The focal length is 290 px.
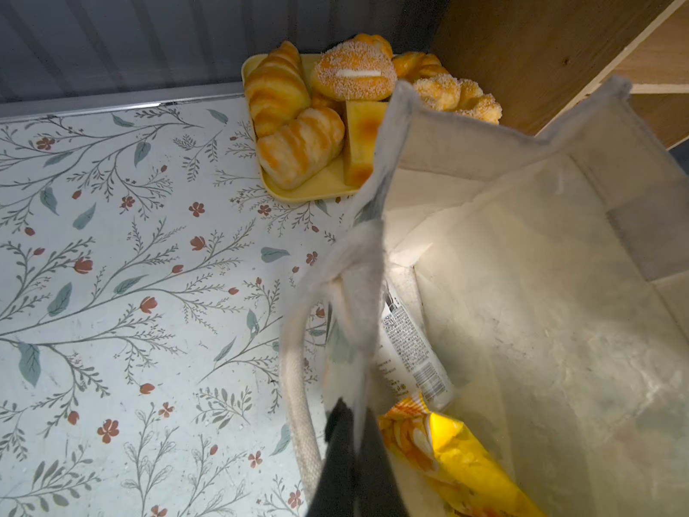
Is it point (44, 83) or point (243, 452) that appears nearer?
point (243, 452)

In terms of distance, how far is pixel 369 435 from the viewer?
7.9cm

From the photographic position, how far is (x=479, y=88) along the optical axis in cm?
36.9

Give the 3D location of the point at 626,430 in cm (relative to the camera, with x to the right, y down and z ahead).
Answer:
(17.5, 10.0, 17.3)

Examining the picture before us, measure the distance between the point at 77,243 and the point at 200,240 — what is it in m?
0.115

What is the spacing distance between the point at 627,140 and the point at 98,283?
16.76 inches

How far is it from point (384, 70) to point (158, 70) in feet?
0.961

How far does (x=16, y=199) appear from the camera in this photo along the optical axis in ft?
1.013

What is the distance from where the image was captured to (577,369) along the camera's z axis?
193 millimetres

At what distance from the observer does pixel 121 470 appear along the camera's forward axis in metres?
0.255

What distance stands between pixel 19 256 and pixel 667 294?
1.666ft

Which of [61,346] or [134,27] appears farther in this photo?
[134,27]

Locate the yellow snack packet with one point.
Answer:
(447,453)

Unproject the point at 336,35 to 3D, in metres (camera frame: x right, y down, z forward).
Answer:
(-0.011, -0.303, 0.423)

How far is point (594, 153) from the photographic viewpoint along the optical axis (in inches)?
6.06

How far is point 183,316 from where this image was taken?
301 millimetres

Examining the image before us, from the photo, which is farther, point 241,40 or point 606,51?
point 241,40

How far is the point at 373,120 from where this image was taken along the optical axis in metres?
0.361
